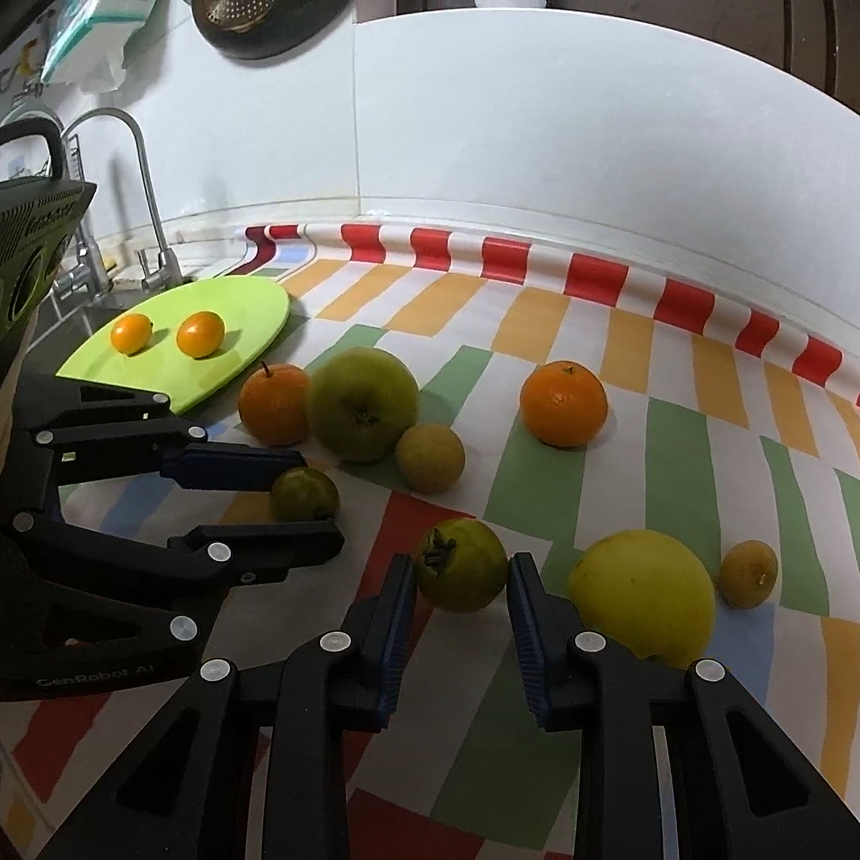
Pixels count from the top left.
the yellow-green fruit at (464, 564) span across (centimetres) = 3
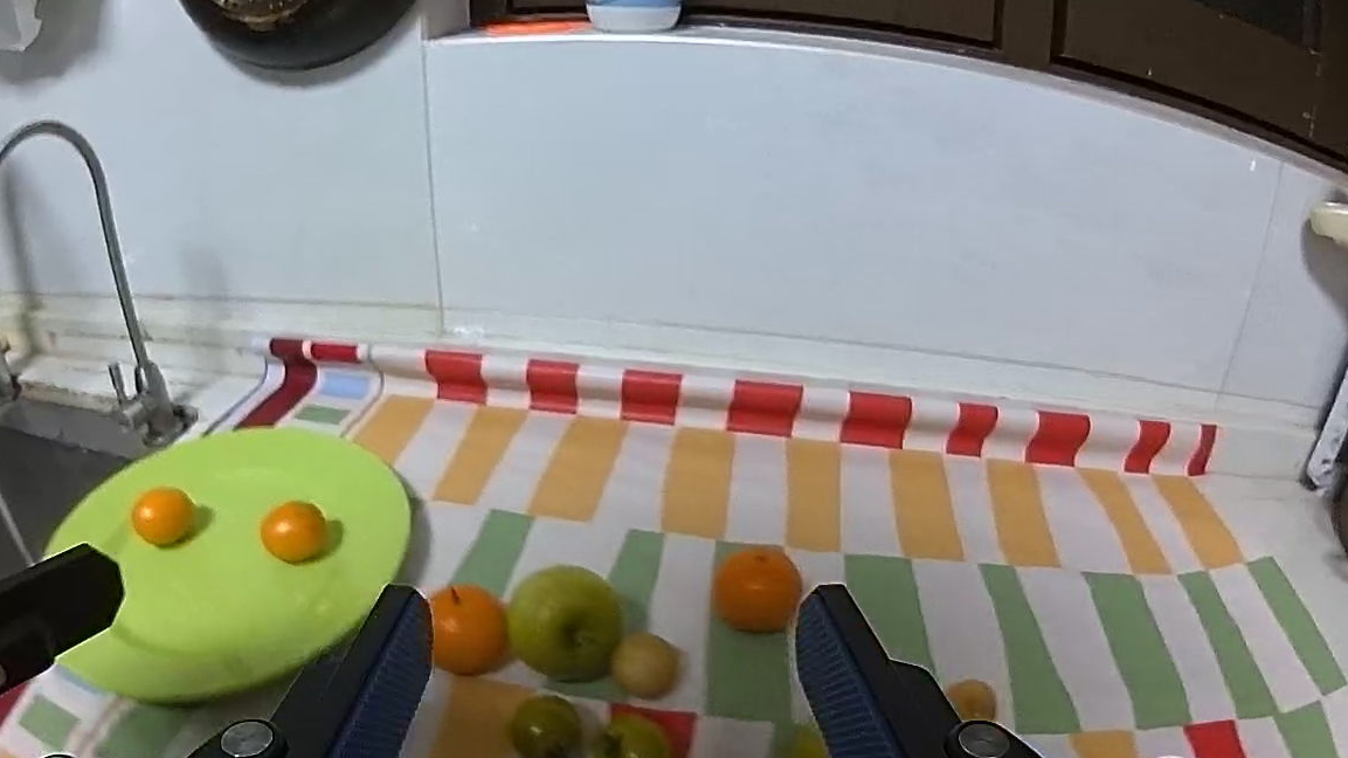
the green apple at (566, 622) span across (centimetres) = 5
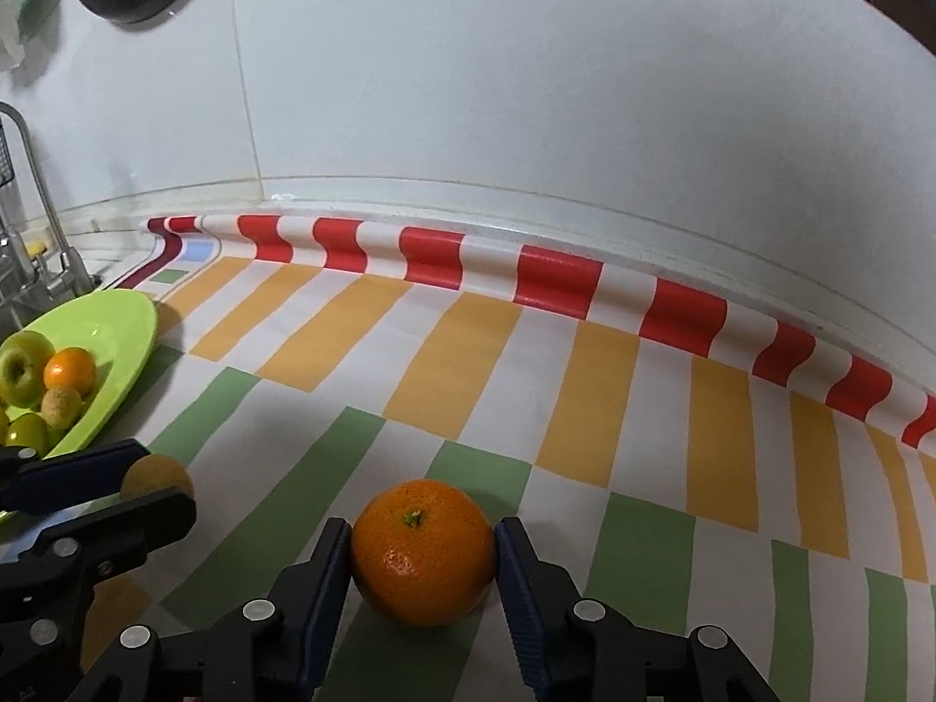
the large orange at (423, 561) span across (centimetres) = 4
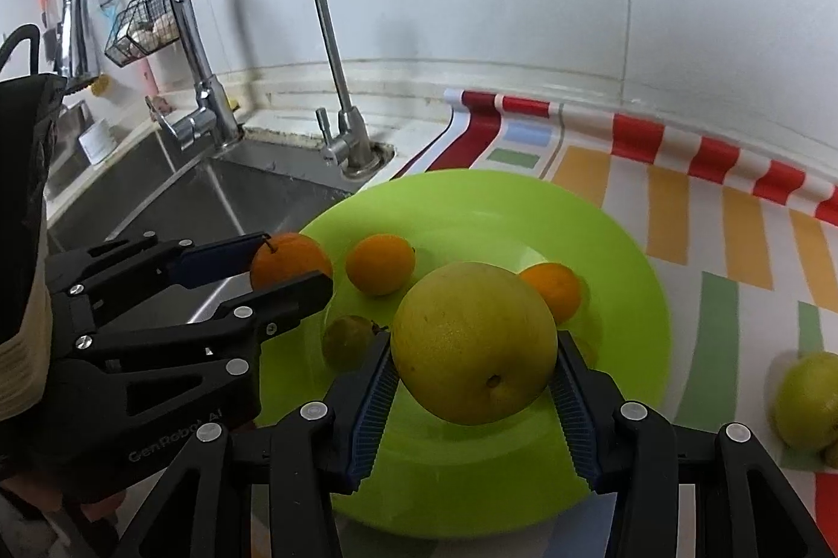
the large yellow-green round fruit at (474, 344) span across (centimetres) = 4
